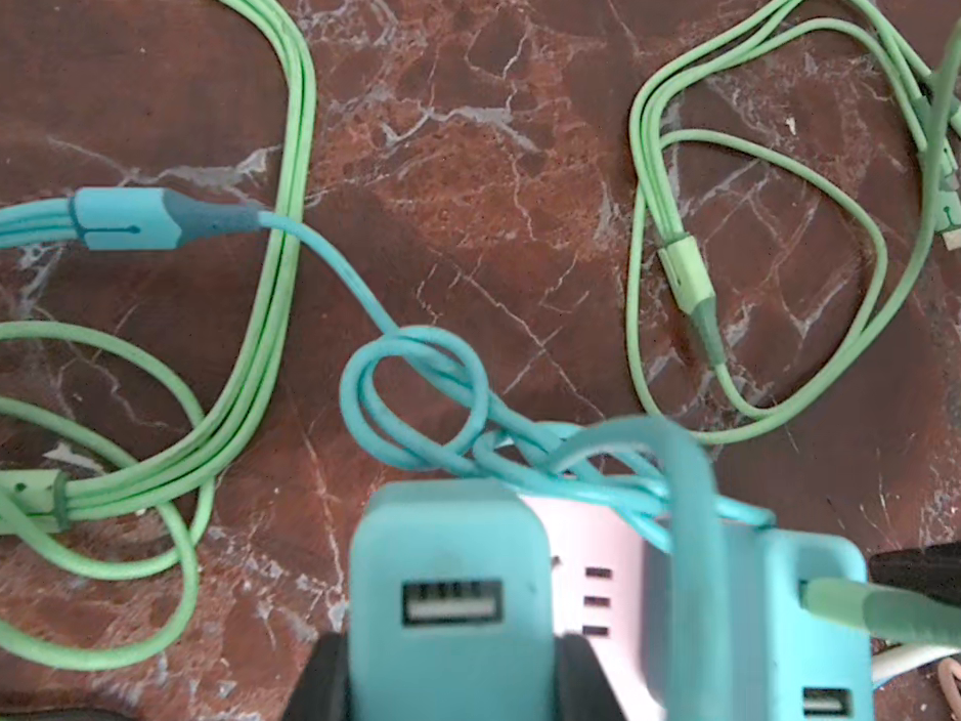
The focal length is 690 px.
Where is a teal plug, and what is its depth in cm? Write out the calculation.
Location: (443, 587)
Edges: (350, 688), (554, 688)
Apparent size = 554 - 350 = 204 px
Actual size ≈ 2.4 cm
Distance from the camera = focal length · actual size / apparent size = 690 · 2.4 / 204 = 8.1 cm
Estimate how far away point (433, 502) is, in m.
0.09
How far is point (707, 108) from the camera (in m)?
0.26
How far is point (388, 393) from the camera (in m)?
0.20
